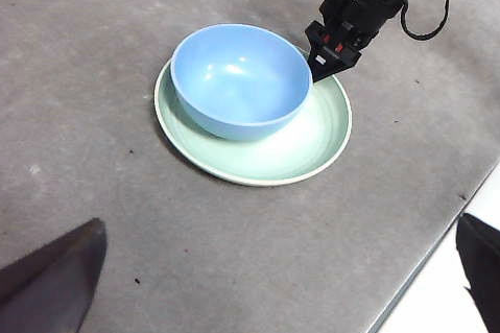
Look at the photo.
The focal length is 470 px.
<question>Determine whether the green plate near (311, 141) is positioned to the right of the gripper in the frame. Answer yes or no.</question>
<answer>Yes.</answer>
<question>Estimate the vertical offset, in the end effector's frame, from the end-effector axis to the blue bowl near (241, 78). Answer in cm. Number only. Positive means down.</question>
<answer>7.1</answer>
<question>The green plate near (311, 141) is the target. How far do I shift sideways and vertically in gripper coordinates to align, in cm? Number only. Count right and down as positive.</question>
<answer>(2.8, 12.5)</answer>
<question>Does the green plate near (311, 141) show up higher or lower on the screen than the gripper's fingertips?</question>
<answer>Higher.</answer>
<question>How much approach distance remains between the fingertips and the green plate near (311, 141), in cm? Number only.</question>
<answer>34.2</answer>
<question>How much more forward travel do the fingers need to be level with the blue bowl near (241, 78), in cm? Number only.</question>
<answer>38.8</answer>
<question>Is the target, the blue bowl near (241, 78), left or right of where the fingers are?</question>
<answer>left</answer>
